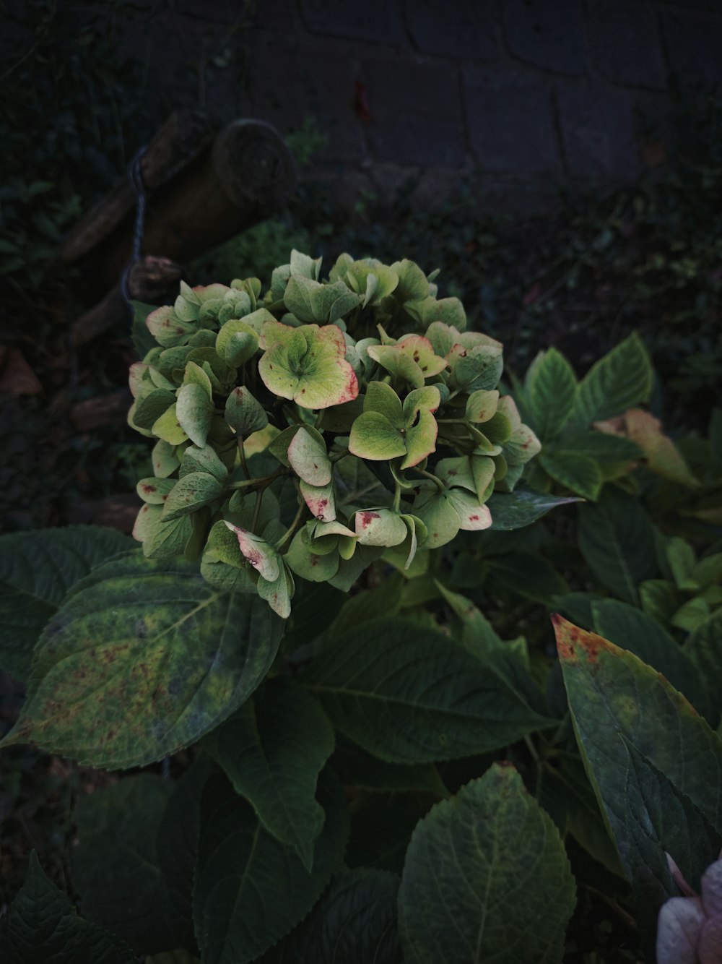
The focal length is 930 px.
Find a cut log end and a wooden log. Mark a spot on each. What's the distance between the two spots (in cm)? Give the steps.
Cut log end: pixel (254, 166), depth: about 92.4 cm
Wooden log: pixel (207, 199), depth: about 95.9 cm
Gap across the image: about 5.7 cm
Depth gap = 95.9 - 92.4 = 3.5 cm
Distance = sqrt(gap across the image^2 + depth gap^2) = sqrt(5.7^2 + 3.5^2) = 6.7 cm
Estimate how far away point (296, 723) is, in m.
0.654
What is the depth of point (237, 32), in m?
1.411
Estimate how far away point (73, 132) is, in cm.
118.7
